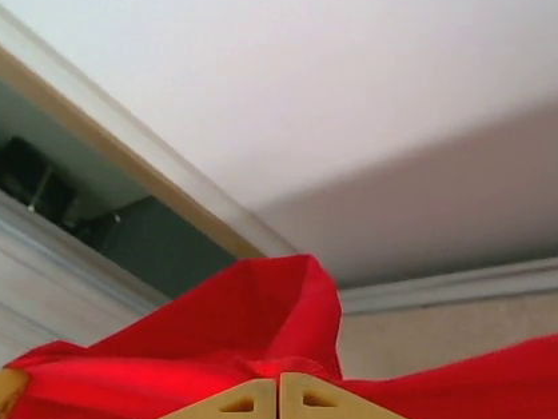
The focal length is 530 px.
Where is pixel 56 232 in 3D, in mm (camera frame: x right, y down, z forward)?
(-377, 40, 887)

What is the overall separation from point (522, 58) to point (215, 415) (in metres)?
0.479

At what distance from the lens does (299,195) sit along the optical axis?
73.7cm

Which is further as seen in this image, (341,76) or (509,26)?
(341,76)

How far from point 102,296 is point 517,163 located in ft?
2.351

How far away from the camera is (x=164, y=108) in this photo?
2.186 feet

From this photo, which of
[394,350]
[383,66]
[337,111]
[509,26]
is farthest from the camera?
[394,350]

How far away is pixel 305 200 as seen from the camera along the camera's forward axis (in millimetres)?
746

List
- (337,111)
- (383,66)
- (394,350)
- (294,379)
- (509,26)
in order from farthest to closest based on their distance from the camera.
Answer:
(394,350), (337,111), (383,66), (509,26), (294,379)

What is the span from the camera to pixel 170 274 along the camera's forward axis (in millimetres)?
2950

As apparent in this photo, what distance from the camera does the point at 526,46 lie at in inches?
17.88

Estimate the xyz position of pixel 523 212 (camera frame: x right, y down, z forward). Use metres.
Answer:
(0.293, 0.004, 0.628)

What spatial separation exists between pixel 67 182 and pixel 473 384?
4018 millimetres

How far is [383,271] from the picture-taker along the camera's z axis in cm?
84.2

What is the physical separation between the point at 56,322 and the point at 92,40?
1.637ft

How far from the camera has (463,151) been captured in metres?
0.577

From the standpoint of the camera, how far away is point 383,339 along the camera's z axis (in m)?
0.701

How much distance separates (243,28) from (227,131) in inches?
6.54

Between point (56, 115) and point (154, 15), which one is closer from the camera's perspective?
point (154, 15)

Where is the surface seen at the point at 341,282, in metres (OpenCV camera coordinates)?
(0.109, 0.127, 0.921)

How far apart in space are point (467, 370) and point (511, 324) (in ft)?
1.514

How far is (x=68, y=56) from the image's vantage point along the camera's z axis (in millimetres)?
637

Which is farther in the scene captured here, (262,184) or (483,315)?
(262,184)
